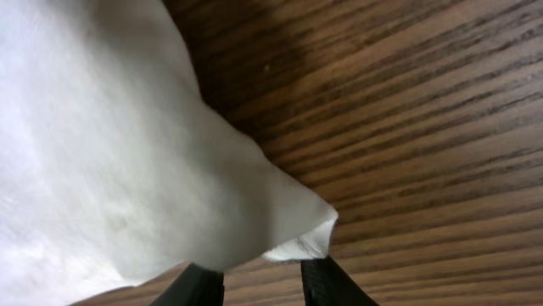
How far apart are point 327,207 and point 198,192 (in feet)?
0.126

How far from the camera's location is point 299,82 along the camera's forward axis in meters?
0.063

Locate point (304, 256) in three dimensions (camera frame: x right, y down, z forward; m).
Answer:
(0.010, 0.030, 0.080)

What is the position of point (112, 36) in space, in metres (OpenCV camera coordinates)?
(-0.029, -0.022, 0.051)

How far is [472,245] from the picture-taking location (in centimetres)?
8.3

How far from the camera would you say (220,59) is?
6.3cm

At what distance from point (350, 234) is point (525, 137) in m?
0.051

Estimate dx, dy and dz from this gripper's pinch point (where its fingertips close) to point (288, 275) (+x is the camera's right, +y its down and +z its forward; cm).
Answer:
(0.8, 1.3, 1.1)

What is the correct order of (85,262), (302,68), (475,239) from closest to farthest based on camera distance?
(302,68)
(475,239)
(85,262)

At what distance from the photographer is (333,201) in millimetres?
81

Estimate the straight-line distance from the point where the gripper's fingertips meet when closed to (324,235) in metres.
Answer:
0.023

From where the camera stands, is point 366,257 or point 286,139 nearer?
point 286,139

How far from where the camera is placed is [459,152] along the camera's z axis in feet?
0.218

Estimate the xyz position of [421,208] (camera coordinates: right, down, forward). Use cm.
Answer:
(4.3, 1.6, 7.8)

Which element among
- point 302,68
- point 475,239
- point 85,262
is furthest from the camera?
point 85,262

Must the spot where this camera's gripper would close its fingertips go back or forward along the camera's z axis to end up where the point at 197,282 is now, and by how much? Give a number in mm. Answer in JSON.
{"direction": "back", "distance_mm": 31}

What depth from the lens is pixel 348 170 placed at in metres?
0.074

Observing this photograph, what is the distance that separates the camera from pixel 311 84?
0.063 meters

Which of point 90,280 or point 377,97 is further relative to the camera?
point 90,280

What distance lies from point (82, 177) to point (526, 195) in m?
0.120

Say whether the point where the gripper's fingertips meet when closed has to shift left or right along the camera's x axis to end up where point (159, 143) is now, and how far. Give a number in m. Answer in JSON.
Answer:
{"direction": "left", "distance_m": 0.023}

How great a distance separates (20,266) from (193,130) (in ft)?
0.427

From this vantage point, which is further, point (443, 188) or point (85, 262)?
point (85, 262)

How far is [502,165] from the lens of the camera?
67 millimetres

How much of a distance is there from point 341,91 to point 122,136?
0.050m

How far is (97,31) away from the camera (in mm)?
50
